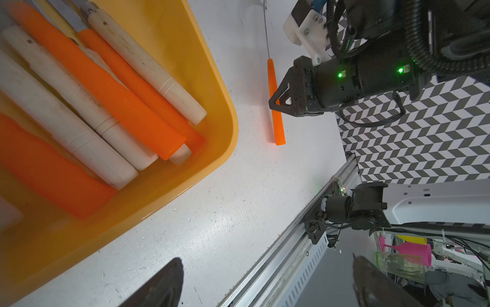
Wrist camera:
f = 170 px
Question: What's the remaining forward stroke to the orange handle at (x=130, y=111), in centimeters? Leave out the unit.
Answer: 9.4

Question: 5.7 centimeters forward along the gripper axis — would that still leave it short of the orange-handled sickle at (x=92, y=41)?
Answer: Yes

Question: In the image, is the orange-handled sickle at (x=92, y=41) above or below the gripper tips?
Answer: Above

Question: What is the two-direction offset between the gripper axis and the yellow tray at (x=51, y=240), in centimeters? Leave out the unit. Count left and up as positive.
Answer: (16.5, -2.8)

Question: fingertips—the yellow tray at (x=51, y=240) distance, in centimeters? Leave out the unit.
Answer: 17.0

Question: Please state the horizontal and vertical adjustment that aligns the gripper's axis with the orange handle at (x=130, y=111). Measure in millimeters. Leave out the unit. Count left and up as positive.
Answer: (112, 55)

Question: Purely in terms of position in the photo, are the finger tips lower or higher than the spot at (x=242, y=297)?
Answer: Higher

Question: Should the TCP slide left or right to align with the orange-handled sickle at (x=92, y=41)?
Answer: left

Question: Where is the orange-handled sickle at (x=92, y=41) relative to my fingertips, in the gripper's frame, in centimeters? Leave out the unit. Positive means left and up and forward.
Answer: (15.3, 10.9, 13.0)

